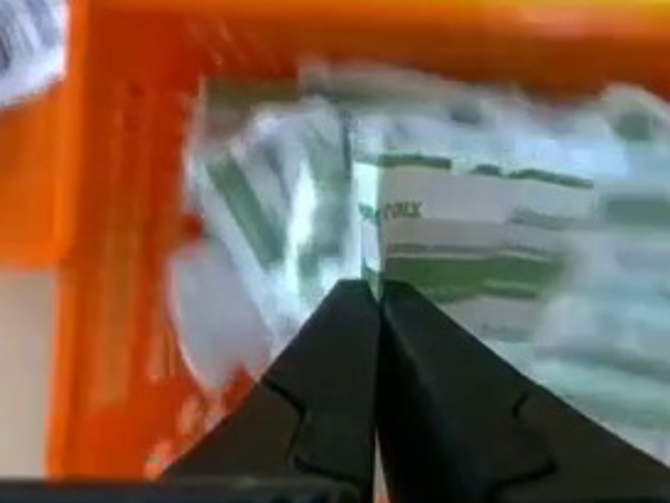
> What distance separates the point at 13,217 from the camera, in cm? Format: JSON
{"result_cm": 20.1}
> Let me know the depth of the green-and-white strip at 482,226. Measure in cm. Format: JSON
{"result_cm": 16.5}
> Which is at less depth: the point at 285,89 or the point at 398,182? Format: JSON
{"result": "point at 398,182"}
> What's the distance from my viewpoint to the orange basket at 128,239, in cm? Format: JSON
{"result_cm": 18.5}
